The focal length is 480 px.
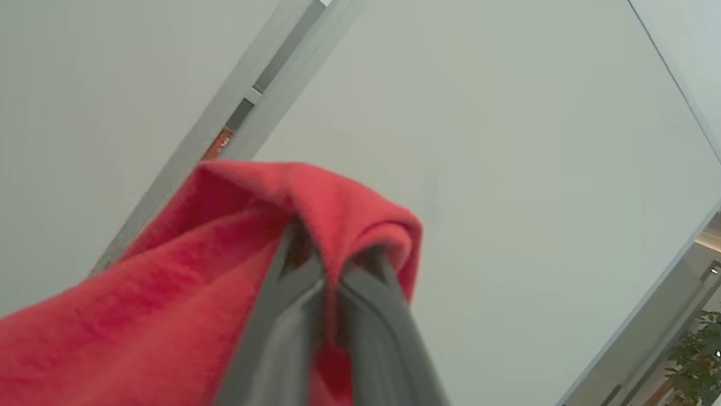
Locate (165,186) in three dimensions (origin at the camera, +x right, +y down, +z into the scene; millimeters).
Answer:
(-243, -20, 580)

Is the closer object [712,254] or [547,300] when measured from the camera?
[547,300]

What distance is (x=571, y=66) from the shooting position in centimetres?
78.7

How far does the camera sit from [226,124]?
587mm

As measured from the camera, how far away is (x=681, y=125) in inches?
38.60

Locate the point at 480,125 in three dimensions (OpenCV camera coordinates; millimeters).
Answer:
(184, -119, 751)

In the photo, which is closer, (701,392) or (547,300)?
(547,300)

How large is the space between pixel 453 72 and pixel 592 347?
0.778 m

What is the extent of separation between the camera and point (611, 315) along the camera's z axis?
112.7 centimetres

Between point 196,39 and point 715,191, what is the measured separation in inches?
45.58

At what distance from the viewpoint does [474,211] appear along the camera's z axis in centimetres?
81.5

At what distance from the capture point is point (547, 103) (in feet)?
2.602

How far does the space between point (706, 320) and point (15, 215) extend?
17.451 feet

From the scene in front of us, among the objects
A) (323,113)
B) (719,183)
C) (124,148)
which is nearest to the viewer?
(124,148)

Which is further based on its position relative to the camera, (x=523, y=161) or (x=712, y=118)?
(x=712, y=118)

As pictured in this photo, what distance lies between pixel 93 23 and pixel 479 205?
0.622 m

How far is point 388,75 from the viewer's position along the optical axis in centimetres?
64.9

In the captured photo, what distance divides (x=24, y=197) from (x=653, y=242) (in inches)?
45.76

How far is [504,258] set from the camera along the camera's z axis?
0.895 m

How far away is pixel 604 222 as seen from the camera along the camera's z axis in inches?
38.68

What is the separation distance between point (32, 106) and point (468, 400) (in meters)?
0.928

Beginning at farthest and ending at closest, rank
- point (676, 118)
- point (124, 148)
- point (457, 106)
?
point (676, 118) > point (457, 106) > point (124, 148)

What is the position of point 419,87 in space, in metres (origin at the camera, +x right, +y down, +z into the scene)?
(0.082, -0.163, 0.678)
